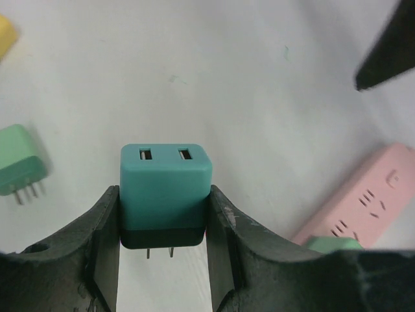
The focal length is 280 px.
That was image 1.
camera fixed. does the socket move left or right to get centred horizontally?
Left.
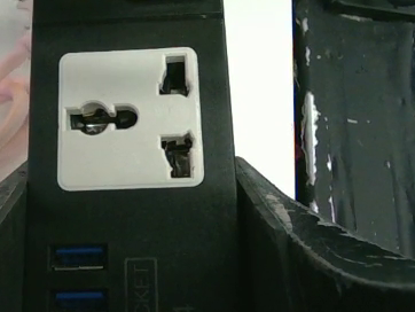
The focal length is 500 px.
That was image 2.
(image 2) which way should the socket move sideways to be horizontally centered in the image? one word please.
Right.
